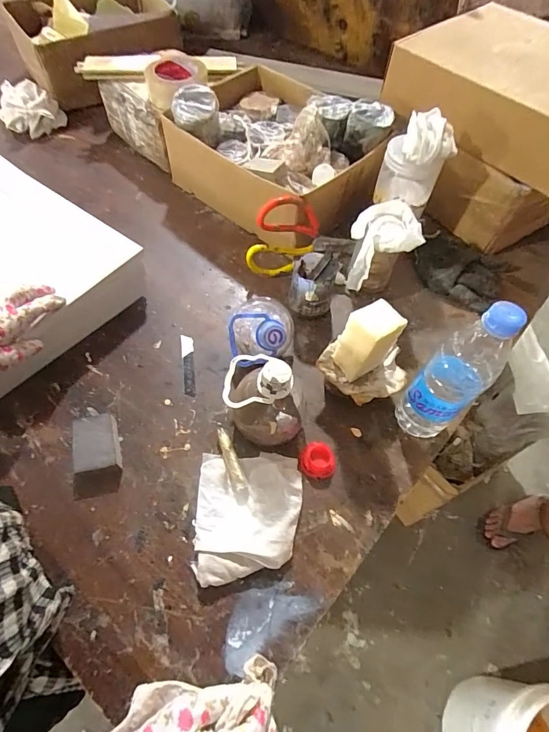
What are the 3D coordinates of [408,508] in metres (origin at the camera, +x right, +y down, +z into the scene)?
(0.357, 0.383, 1.062)

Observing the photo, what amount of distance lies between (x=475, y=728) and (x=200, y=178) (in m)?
1.212

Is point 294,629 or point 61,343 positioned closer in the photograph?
point 294,629

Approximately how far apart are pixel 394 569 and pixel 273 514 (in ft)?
2.945

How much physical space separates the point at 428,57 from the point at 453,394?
53.1cm

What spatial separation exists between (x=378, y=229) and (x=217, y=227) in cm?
29.2

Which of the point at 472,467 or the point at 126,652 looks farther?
the point at 472,467

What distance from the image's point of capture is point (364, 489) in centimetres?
48.2

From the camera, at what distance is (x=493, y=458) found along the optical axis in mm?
1020

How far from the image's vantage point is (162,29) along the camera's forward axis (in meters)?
0.822

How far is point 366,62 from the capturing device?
100.6 cm

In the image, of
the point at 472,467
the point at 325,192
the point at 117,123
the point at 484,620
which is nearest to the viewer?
the point at 325,192

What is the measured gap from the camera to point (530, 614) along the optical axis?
43.14 inches

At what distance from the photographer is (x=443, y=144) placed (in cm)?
54.7

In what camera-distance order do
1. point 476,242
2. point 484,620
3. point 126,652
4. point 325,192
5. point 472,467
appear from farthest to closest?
1. point 484,620
2. point 472,467
3. point 476,242
4. point 325,192
5. point 126,652

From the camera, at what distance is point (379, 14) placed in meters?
0.875

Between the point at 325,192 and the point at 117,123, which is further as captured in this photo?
the point at 117,123

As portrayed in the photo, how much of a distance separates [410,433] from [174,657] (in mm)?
365

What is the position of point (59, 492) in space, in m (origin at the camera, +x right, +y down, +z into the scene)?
(-0.256, 0.150, 0.460)

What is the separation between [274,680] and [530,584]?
3.578 ft

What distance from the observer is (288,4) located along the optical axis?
38.85 inches

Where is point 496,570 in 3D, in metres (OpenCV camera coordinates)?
(0.639, 0.590, 1.146)

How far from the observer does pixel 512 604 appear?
43.54 inches
